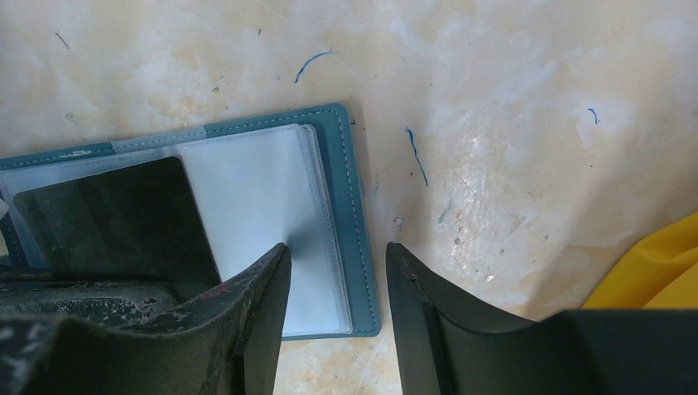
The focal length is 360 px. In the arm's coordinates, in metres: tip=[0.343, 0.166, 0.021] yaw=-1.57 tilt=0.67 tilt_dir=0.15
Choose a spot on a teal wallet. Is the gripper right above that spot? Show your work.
Teal wallet: pixel (326, 117)
Going straight down, the gripper lands at: (340, 246)
Gap right in the picture ≈ -0.006 m
Gap up in the picture ≈ 0.054 m
Picture right, in the arm's axes = (cos(yaw), sin(yaw)) = (cos(-1.57), sin(-1.57)) = (0.001, -1.000)
Picture up, in the arm's axes = (-sin(yaw), cos(yaw)) = (1.000, 0.001)
Move = gap right · picture right + gap up · picture up = -0.006 · (0.001, -1.000) + 0.054 · (1.000, 0.001) = (0.054, 0.006) m
New position = tip + move = (0.343, 0.166) + (0.054, 0.006) = (0.397, 0.172) m
Distance to move = √(0.054² + 0.006²) = 0.054 m
Lined up (within 0.02 m)? 0.054 ≥ 0.02, so no
